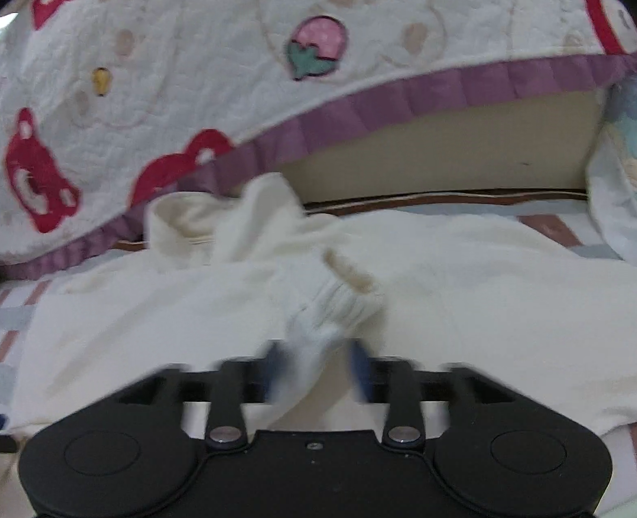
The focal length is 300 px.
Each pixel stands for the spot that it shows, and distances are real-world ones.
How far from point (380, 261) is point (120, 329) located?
25.3 centimetres

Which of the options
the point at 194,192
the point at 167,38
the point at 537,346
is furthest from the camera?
the point at 194,192

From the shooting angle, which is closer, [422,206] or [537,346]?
[537,346]

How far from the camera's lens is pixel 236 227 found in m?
0.29

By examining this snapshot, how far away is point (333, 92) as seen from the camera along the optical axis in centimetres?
27.7

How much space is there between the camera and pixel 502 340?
0.16 m

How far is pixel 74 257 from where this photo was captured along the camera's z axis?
0.41 metres

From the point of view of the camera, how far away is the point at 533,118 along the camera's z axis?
0.893 ft

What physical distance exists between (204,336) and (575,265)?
32.8cm

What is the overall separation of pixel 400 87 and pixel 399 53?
3.7 centimetres

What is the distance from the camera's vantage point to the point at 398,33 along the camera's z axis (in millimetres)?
230

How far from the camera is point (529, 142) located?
11.58 inches

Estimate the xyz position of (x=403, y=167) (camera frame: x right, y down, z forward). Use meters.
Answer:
(0.100, -0.110, 0.337)

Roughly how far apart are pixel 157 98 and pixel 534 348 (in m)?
0.44

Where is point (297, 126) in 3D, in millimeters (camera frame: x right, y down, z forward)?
(-22, -143, 302)

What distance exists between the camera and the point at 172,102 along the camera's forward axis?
293 mm

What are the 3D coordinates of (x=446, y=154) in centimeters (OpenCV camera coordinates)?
(15.2, -12.6, 32.1)

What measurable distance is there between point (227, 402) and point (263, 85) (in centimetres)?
31.2

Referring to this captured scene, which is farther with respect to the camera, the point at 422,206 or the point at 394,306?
the point at 422,206

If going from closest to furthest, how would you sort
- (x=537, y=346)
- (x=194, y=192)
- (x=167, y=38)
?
(x=537, y=346) → (x=167, y=38) → (x=194, y=192)

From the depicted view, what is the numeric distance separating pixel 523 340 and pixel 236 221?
266 mm

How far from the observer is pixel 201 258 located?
0.30 metres

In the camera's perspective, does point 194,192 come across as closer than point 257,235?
No
